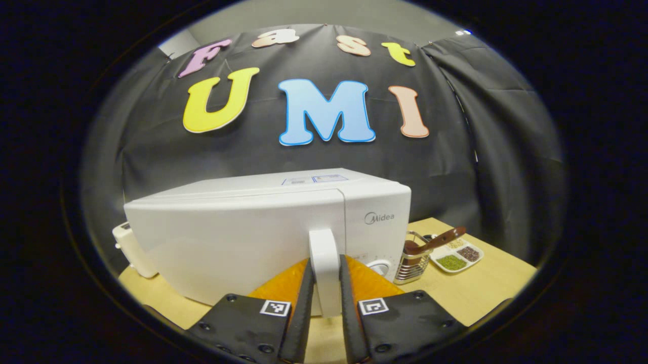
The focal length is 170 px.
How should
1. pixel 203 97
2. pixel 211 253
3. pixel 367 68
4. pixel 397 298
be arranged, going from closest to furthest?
pixel 397 298 < pixel 211 253 < pixel 203 97 < pixel 367 68

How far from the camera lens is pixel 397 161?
1.958ft

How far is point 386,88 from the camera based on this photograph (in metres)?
0.585

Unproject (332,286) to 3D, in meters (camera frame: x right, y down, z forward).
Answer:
(0.007, 0.100, 0.113)

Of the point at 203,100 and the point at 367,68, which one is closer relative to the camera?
the point at 203,100

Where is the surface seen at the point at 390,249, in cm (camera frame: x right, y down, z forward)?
(7.6, 8.5, 16.2)

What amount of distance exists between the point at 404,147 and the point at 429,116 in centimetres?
28.7

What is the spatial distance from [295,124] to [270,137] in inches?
4.15

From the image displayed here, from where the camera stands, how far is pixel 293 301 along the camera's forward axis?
2.83 inches

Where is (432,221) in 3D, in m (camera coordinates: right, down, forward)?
(0.459, 0.176, 0.561)

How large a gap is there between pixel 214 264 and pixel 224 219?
0.077 metres

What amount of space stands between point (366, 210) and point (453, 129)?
90.6 centimetres

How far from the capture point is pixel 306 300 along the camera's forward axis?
73 millimetres

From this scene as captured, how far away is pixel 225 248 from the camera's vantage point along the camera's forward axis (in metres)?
0.131

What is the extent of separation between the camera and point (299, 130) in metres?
0.541

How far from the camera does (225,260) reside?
0.134m

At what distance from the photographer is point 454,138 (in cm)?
62.9

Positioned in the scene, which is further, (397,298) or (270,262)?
(270,262)

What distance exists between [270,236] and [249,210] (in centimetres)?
3.3

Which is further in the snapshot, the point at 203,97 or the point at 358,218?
the point at 203,97

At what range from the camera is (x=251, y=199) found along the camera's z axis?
134mm

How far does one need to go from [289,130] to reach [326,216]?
0.482 m

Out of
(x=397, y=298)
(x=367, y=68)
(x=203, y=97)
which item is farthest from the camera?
(x=367, y=68)
